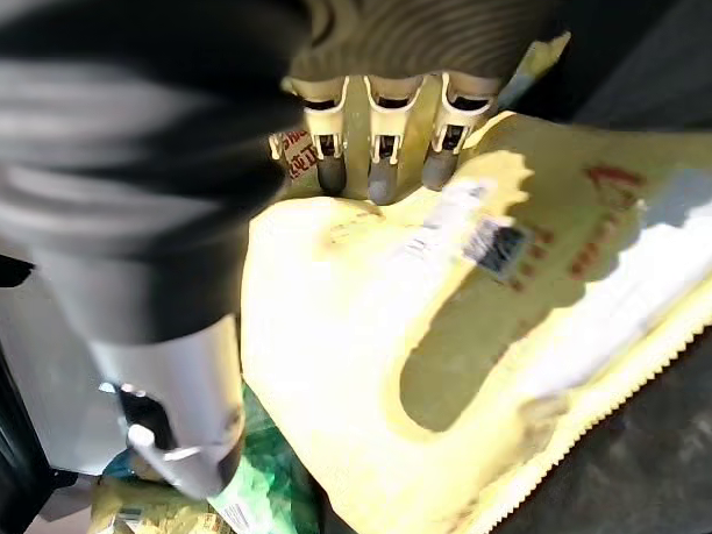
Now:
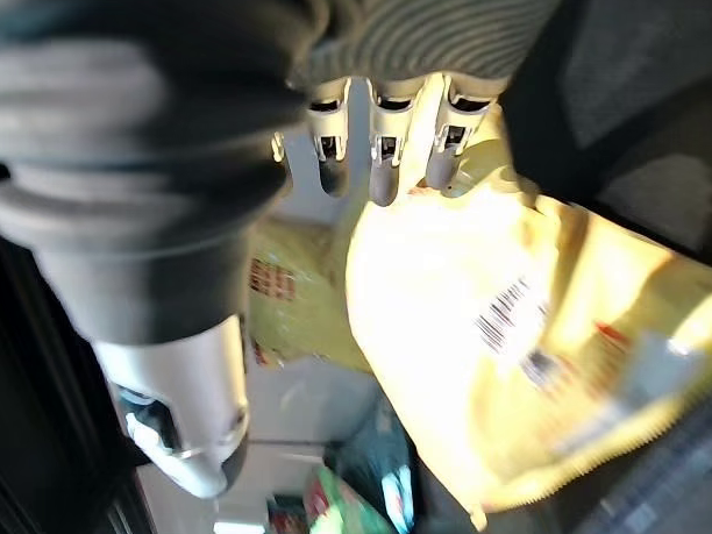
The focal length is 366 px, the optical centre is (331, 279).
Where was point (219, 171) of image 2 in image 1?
on the gripper
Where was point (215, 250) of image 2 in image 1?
on the gripper
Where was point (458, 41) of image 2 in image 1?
on the gripper
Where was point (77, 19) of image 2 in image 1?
on the gripper
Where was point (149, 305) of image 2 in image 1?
on the gripper
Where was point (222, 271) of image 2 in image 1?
on the gripper
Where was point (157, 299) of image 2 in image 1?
on the gripper
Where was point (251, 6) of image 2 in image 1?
on the gripper
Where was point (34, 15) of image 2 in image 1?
on the gripper
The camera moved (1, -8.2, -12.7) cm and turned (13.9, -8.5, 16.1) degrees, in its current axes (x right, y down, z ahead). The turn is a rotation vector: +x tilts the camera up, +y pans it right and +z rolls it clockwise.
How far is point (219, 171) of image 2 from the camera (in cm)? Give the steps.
Match in image 1: it moves with the camera, so can't triangulate
Depth by eye ≈ 5.4 cm
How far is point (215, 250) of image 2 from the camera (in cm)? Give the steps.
Match in image 1: it moves with the camera, so can't triangulate
Depth by eye ≈ 6.0 cm
